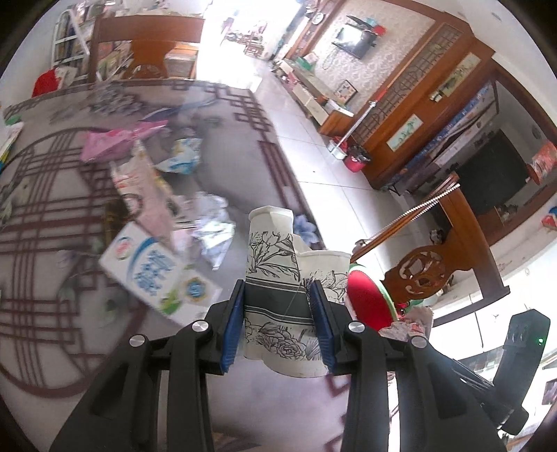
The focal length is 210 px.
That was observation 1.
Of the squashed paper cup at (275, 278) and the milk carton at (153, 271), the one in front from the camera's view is the squashed paper cup.
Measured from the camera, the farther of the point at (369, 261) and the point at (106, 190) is the point at (369, 261).
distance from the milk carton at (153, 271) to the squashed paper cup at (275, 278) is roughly 12.7 cm
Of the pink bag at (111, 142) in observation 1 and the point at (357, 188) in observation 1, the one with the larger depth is the point at (357, 188) in observation 1.
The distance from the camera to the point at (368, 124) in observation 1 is 203.5 cm.
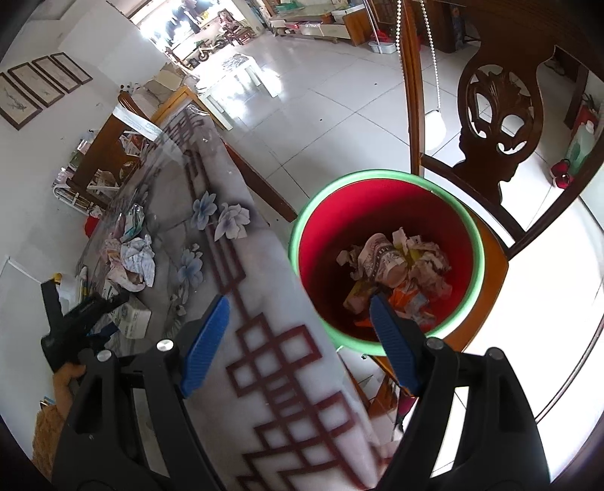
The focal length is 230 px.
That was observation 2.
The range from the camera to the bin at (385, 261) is 34.5 cm.
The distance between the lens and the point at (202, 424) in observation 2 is 19.0 cm.
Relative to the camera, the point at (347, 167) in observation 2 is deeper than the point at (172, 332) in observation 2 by 89.5 cm.
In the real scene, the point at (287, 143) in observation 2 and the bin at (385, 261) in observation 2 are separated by 128.1 cm, point to point.
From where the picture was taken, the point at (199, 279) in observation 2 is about 26.9 cm away.
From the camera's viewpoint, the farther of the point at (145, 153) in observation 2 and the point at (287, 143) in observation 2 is the point at (287, 143) in observation 2.
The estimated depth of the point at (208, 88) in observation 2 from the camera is 152.9 cm.
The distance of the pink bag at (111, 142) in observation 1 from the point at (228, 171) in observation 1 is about 19.6 cm.
